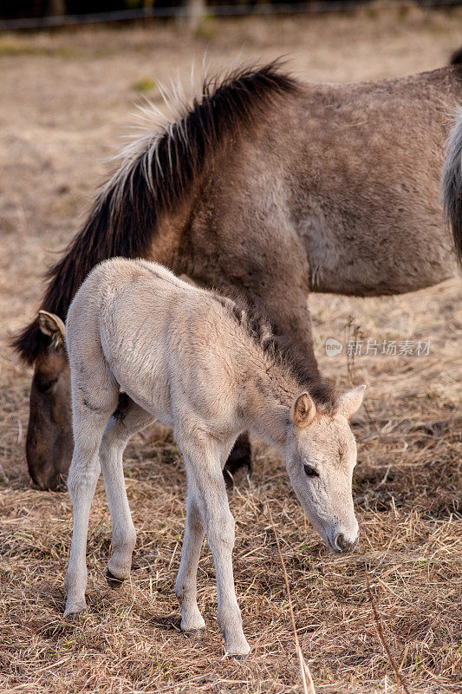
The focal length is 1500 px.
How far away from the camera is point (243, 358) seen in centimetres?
661

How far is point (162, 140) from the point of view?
32.0 feet

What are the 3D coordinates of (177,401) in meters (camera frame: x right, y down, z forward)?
(-0.23, 0.24, 6.55)

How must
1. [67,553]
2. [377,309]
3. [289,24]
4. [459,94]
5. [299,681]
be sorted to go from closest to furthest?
[299,681] → [67,553] → [459,94] → [377,309] → [289,24]

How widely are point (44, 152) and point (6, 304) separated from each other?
10.2 metres

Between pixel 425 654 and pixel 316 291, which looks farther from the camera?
pixel 316 291

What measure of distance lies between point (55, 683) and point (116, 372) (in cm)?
162

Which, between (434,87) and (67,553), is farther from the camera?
(434,87)

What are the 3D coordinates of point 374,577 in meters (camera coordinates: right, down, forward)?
(0.71, 1.15, 7.51)

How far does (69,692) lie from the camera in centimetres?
595

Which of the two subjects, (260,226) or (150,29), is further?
(150,29)

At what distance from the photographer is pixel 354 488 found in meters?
9.36

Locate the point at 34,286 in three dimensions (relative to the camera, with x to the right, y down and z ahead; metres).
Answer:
(-2.17, -0.67, 16.61)

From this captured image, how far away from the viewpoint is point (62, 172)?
23.8 meters

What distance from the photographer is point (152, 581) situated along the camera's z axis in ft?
24.7

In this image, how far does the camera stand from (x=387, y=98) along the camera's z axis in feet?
32.0

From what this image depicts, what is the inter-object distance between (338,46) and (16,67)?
831 centimetres

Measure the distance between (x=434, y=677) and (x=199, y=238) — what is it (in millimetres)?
4212

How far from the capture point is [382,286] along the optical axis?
9.74m

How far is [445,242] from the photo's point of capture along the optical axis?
940cm

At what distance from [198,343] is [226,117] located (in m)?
3.26

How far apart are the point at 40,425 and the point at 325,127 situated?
261 cm

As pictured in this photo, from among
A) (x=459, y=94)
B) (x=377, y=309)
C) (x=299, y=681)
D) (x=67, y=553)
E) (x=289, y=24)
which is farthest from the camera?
(x=289, y=24)
